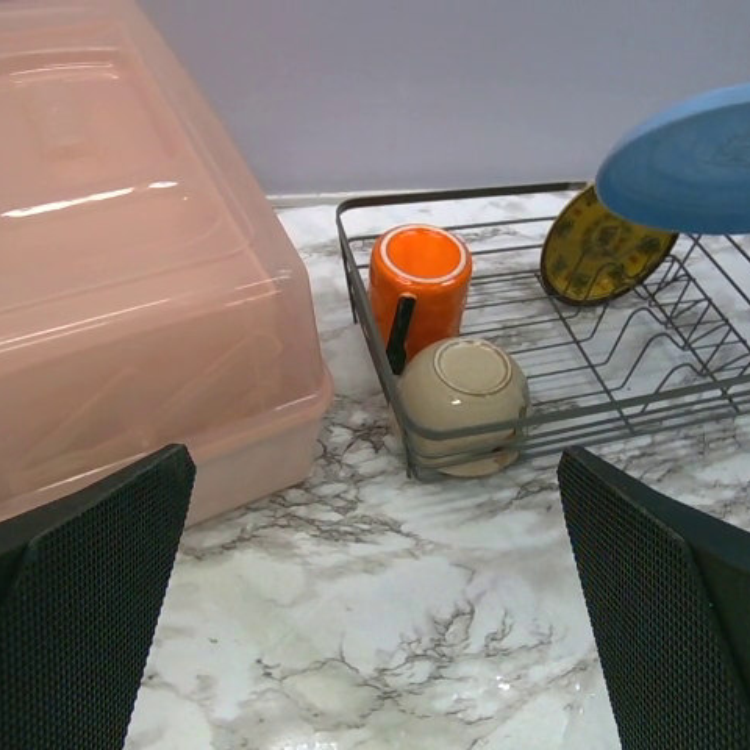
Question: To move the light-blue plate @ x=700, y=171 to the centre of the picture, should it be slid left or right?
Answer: left

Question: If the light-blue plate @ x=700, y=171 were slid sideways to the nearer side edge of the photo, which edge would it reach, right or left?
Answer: right

